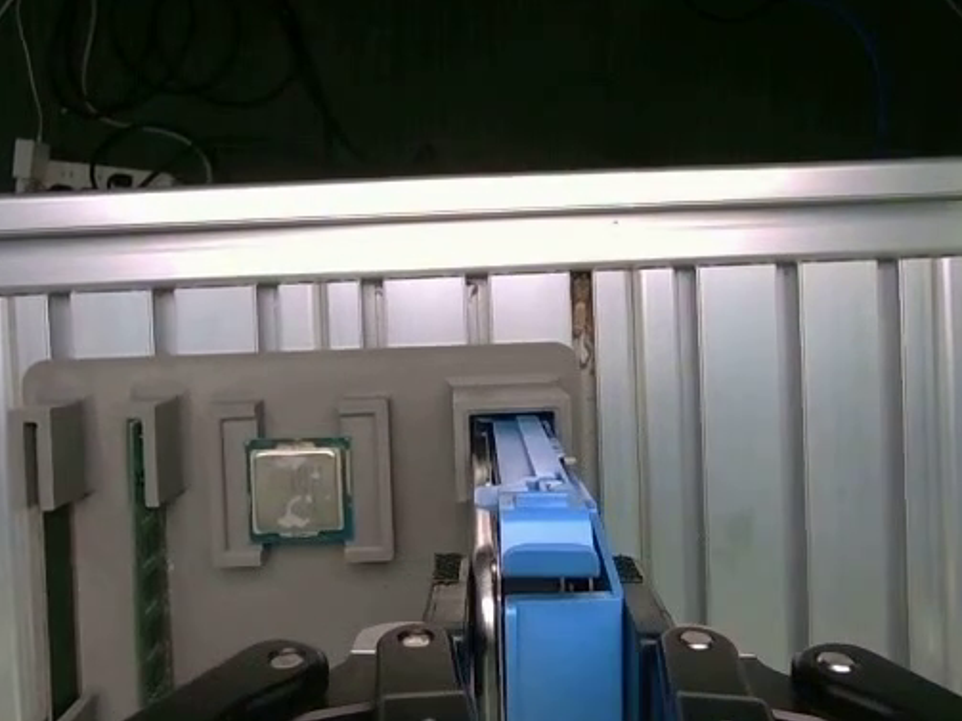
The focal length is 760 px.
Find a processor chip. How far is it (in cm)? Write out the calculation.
Position in the image: (297, 477)
Endpoints: (297, 441), (300, 540)
Apparent size = sqrt((300 - 297)**2 + (540 - 441)**2) = 99 px
True size ~ 3.6 cm
Distance from the camera = focal length * true size / apparent size = 760 * 3.6 / 99 = 27.6 cm
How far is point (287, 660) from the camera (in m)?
0.106
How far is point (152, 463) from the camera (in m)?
0.256
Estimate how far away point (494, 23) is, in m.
1.117
